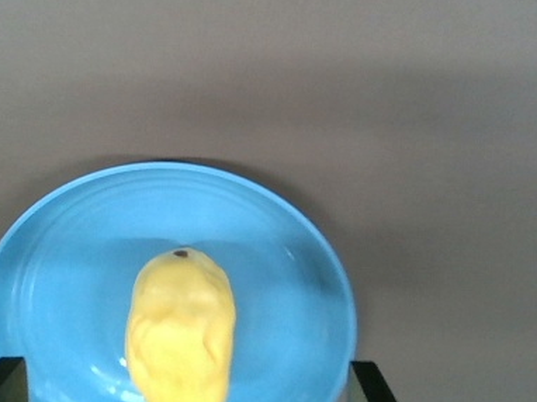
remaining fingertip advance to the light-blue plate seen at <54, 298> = 0.12 metres
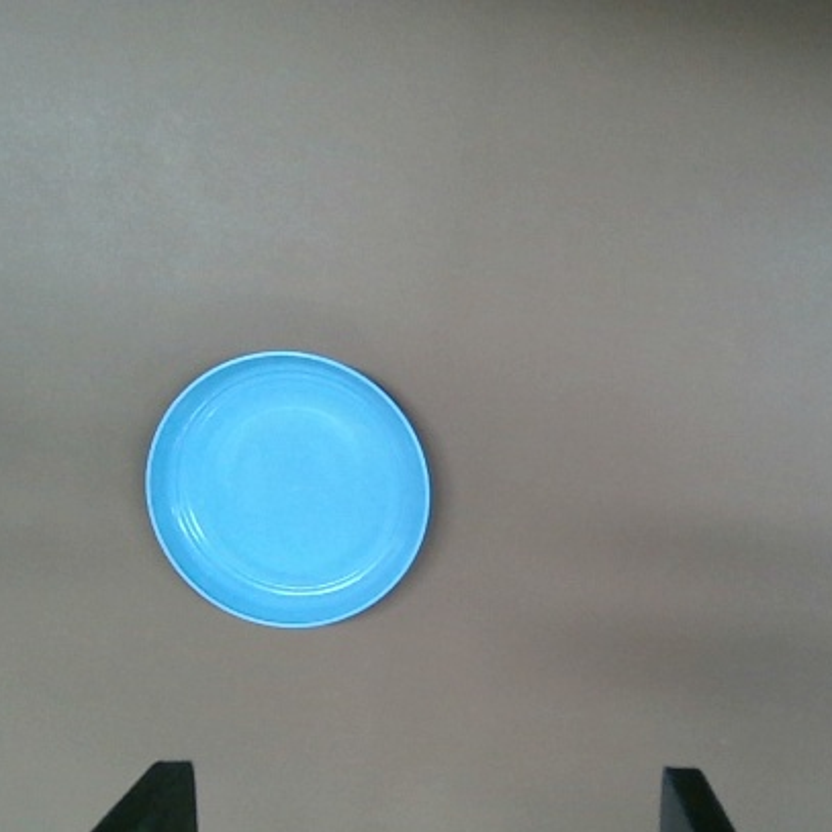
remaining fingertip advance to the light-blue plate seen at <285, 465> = 0.41 metres
